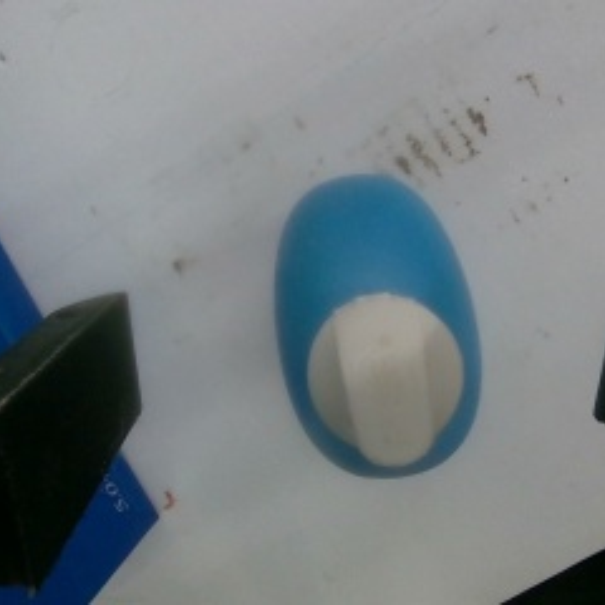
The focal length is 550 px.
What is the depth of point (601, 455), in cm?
29.8
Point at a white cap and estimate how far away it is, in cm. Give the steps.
Position in the image: (384, 359)
Endpoints: (322, 327), (445, 420)
Span in the image = √((445 - 322)² + (420 - 327)²) = 154 px
Physical span ≈ 3.1 cm
Distance = focal length × physical span / span in the image = 550 × 3.1 / 154 = 11.1 cm
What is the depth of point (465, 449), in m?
0.30
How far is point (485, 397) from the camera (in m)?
0.30
